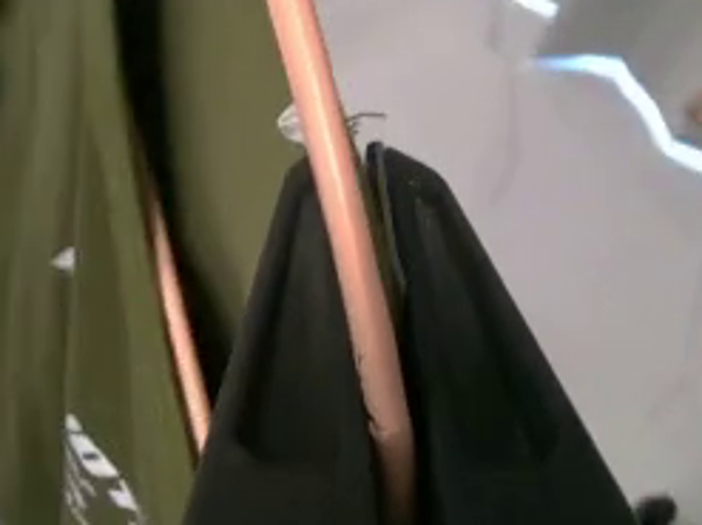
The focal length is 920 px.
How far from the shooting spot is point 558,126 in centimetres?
141.3

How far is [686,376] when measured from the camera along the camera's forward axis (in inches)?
50.28

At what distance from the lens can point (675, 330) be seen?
1304mm

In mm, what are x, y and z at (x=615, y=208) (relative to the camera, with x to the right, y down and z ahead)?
(382, -81, 1370)

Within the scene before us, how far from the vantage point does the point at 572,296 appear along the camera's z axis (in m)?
1.30

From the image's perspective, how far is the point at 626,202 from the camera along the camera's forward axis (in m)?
1.38

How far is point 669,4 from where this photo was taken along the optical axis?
4.317 ft

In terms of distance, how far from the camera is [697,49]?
132.0cm

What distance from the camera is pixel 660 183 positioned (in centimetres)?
140.1

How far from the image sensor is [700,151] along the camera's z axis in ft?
4.63
